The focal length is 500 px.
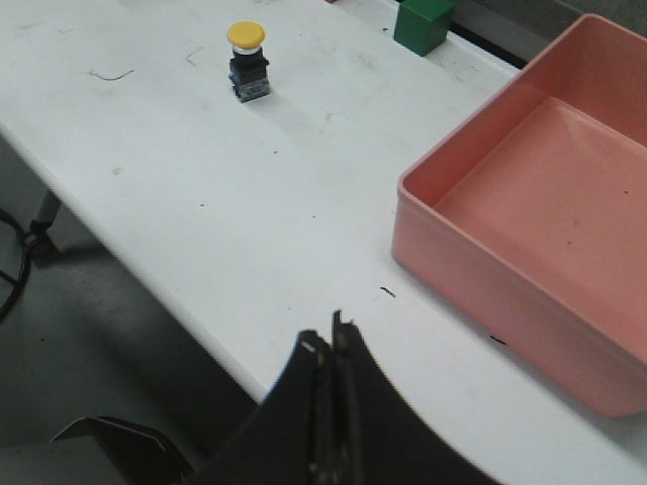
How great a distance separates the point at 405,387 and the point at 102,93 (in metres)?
0.438

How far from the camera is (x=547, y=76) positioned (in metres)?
0.507

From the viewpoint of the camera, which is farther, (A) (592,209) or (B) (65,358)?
(B) (65,358)

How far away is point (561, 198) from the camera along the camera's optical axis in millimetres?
493

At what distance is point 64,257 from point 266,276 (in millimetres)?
990

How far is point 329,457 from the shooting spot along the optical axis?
85 millimetres

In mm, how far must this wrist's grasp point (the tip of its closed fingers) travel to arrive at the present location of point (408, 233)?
292

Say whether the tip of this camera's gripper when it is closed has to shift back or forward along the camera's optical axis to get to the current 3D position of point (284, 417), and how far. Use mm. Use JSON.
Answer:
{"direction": "back", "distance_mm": 40}

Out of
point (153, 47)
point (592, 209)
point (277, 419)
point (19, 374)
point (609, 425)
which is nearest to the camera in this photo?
point (277, 419)

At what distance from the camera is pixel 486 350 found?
0.412 metres

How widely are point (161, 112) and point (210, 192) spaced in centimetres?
12.3

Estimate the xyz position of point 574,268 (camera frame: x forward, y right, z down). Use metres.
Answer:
(0.452, 0.229, 0.034)

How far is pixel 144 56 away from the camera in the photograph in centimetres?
58.6

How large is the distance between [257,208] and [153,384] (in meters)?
0.758

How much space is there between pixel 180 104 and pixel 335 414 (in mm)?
505

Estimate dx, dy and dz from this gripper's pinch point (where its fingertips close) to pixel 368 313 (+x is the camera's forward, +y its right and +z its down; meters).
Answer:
(0.307, 0.038, 0.039)

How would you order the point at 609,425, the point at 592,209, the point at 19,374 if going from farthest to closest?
the point at 19,374, the point at 592,209, the point at 609,425

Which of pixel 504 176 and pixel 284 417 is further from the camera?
pixel 504 176

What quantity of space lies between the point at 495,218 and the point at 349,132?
0.177m

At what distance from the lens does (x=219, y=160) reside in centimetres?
50.7

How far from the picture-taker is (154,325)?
1.150 meters

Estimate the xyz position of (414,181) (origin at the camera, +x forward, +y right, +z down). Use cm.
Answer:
(39.7, 7.5, -3.9)

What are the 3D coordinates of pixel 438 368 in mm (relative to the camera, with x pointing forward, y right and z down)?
(401, 94, 111)

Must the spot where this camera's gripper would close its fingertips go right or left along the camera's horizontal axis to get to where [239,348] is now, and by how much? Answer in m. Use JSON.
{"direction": "left", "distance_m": 0.069}

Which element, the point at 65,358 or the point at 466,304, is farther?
the point at 65,358

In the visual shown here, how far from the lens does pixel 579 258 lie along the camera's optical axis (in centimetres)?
45.8

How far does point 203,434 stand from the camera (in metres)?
1.030
